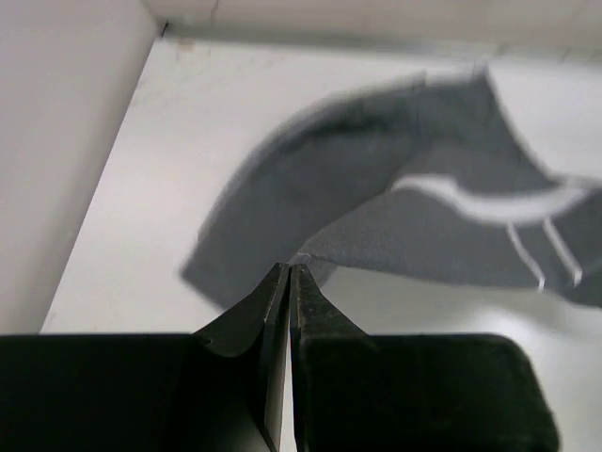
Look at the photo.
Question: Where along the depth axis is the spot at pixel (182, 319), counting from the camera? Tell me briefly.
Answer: Maybe 17.5 in.

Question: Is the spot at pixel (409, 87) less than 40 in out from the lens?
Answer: Yes

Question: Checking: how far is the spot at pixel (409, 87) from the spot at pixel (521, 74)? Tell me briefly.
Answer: I'd say 5.9 in.

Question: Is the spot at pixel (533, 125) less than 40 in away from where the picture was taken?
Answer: Yes

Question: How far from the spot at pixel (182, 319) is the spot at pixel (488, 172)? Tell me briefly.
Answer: roughly 16.1 in

